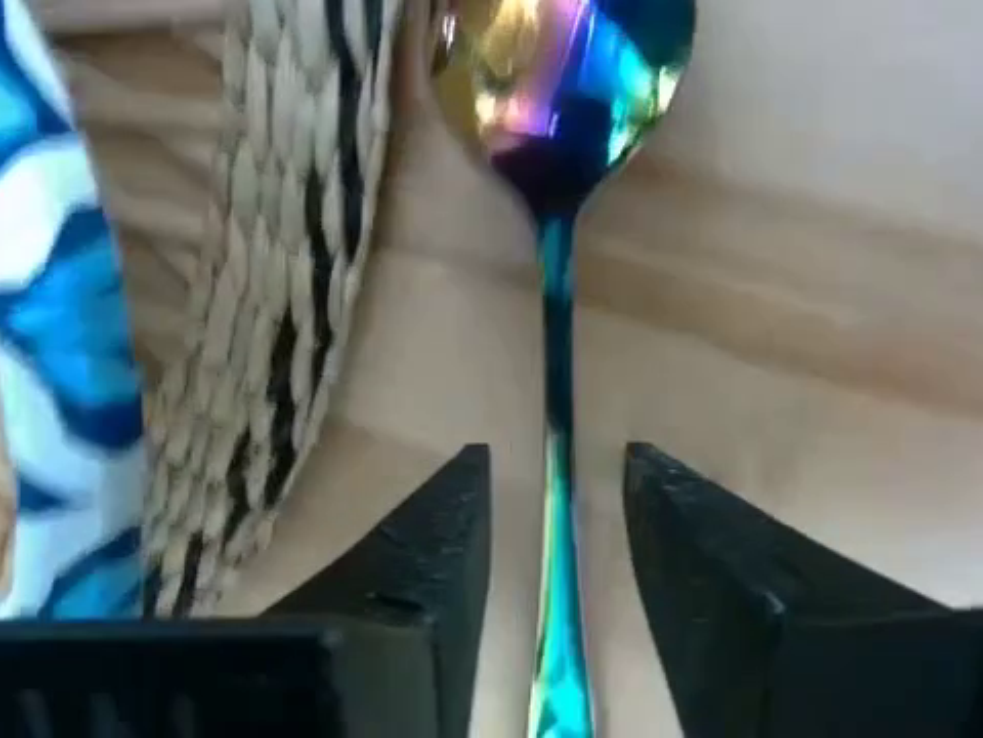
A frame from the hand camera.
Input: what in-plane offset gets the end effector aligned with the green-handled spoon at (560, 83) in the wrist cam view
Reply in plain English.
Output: 0.003 metres to the left and 0.060 metres up to line up with the green-handled spoon at (560, 83).
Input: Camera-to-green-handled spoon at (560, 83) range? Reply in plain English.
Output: I'd say 0.091 metres.
